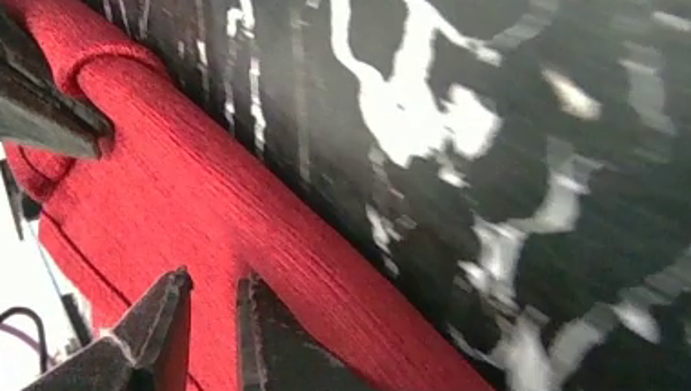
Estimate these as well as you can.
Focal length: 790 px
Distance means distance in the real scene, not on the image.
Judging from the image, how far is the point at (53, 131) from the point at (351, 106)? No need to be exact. about 5 in
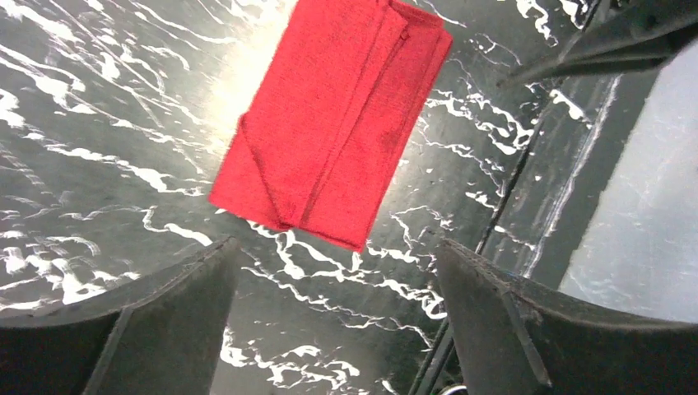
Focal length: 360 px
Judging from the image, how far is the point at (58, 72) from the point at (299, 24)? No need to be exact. about 8 in
